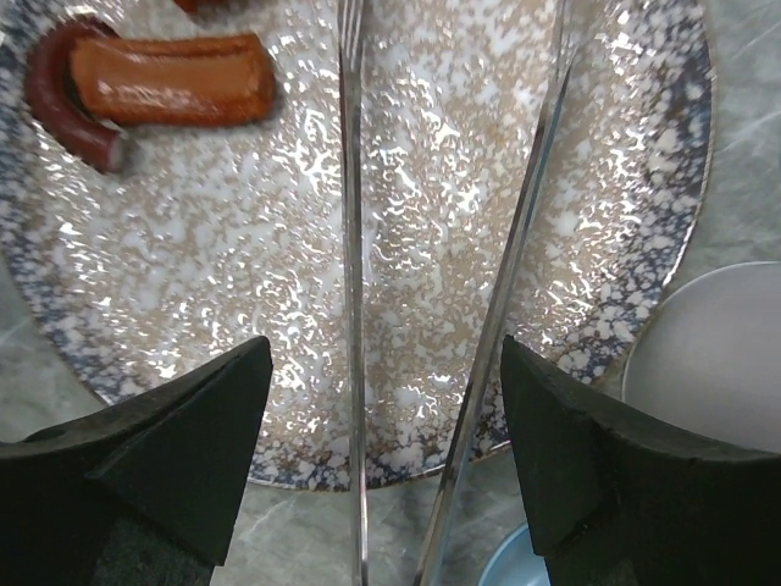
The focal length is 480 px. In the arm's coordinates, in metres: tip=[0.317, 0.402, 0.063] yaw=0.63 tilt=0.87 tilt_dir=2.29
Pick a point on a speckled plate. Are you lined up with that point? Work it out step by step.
Speckled plate: at (153, 267)
Spot straight below the gripper: (397, 336)
Gap right in the picture ≈ -0.102 m
Gap up in the picture ≈ 0.027 m
Picture right, in the arm's axes = (cos(yaw), sin(yaw)) = (cos(0.63), sin(0.63)) = (0.808, 0.589)
Picture up, in the arm's axes = (-sin(yaw), cos(yaw)) = (-0.589, 0.808)
Move = gap right × picture right + gap up × picture up = -0.102 × (0.808, 0.589) + 0.027 × (-0.589, 0.808) = (-0.098, -0.038) m
Goal = tip + move = (0.317, 0.402) + (-0.098, -0.038) = (0.219, 0.364) m
Length of the move = √((-0.098)² + (-0.038)²) = 0.105 m
Lined up (within 0.02 m)? 0.105 ≥ 0.02, so no
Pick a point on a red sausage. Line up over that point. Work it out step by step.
Red sausage: at (86, 137)
Spot straight below the gripper: (397, 336)
Gap right in the picture ≈ -0.118 m
Gap up in the picture ≈ 0.076 m
Picture right, in the arm's axes = (cos(yaw), sin(yaw)) = (cos(0.63), sin(0.63)) = (0.808, 0.589)
Picture up, in the arm's axes = (-sin(yaw), cos(yaw)) = (-0.589, 0.808)
Move = gap right × picture right + gap up × picture up = -0.118 × (0.808, 0.589) + 0.076 × (-0.589, 0.808) = (-0.140, -0.008) m
Goal = tip + move = (0.317, 0.402) + (-0.140, -0.008) = (0.177, 0.394) m
Length of the move = √((-0.140)² + (-0.008)²) = 0.140 m
Lined up before moving (within 0.02 m)? 0.140 ≥ 0.02, so no
